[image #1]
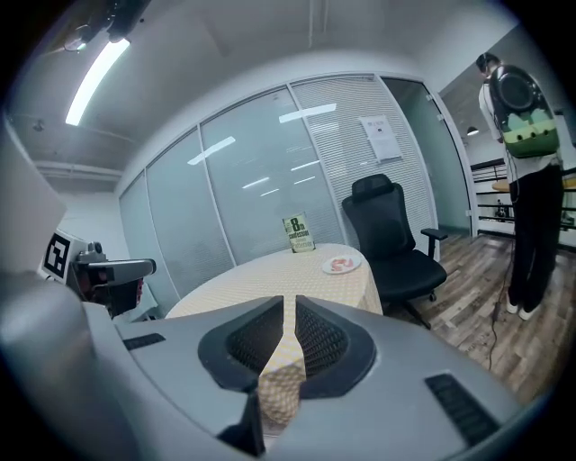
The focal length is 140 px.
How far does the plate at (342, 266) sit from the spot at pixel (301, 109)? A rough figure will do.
Roughly 145 cm.
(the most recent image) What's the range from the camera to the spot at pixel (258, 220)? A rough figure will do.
Roughly 124 cm.
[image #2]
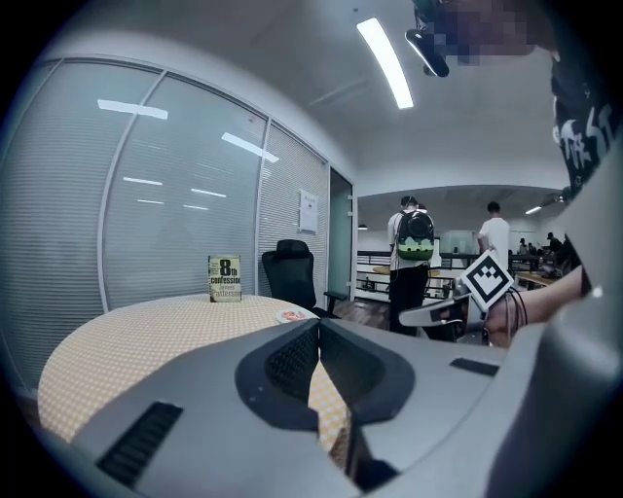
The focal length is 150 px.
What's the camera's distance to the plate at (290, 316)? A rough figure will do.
Roughly 59 cm.
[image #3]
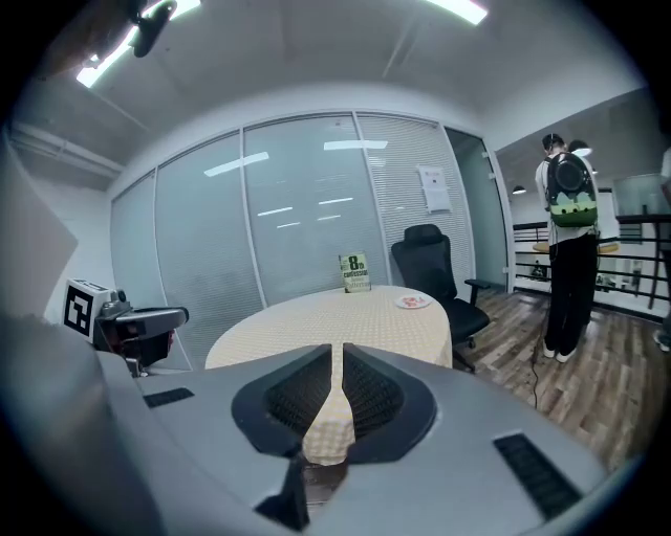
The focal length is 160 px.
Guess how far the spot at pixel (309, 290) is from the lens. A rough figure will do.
Roughly 129 cm.
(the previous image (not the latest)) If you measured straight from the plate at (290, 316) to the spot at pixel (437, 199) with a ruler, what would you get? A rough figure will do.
Roughly 432 cm.
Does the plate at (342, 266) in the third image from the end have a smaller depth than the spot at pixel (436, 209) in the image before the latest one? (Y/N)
Y.
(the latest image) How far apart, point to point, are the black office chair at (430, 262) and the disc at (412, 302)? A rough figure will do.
Roughly 76 cm.
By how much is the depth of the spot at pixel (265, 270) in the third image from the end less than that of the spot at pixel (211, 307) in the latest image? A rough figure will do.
42 cm.
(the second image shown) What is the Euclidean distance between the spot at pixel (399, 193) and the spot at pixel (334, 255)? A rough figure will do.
Roughly 172 cm.
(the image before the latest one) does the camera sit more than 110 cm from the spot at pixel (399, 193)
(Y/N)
Y.
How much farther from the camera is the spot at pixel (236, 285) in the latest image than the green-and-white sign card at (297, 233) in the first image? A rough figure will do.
32 cm.
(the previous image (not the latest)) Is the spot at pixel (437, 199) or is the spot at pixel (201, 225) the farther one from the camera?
The spot at pixel (437, 199).
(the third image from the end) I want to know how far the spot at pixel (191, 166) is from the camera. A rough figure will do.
Roughly 125 cm.
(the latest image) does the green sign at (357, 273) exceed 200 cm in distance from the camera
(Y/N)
N.
